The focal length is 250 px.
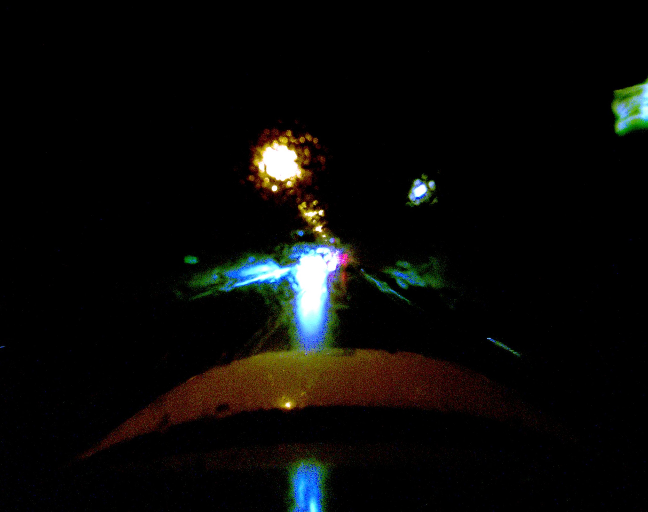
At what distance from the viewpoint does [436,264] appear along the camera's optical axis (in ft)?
30.4

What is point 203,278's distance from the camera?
12592mm

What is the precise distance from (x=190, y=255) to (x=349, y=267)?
17.3 metres

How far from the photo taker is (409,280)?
12.2 meters

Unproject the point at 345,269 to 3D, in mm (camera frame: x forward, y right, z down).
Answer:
(26504, 2226, 1361)

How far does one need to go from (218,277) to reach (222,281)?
0.33m

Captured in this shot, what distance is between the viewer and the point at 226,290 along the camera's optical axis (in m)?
11.5

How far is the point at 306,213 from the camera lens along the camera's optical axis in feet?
65.0

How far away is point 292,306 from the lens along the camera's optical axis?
298 inches

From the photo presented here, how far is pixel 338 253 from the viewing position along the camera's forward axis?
87.1ft

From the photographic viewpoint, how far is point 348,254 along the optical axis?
26485 millimetres

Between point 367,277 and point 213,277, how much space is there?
359 inches

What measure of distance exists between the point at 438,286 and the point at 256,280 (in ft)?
36.4

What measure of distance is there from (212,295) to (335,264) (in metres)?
17.4

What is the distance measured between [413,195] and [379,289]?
397cm

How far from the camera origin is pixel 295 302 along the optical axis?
327 inches

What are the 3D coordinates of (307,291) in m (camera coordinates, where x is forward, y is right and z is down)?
(10.75, -0.71, 1.49)

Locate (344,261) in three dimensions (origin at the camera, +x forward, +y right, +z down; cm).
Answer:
(2643, 212, 53)
